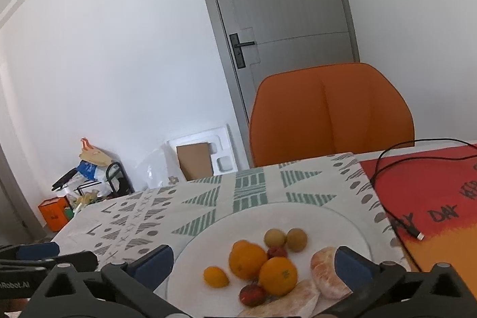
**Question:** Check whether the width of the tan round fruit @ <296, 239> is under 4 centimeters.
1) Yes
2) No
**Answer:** 1)

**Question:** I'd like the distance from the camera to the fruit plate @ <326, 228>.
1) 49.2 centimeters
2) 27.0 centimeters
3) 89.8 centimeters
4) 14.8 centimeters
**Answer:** 2)

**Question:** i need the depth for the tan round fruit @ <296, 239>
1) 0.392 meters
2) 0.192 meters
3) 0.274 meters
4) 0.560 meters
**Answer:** 3)

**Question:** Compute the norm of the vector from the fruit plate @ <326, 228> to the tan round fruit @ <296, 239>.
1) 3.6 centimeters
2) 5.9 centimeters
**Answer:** 1)

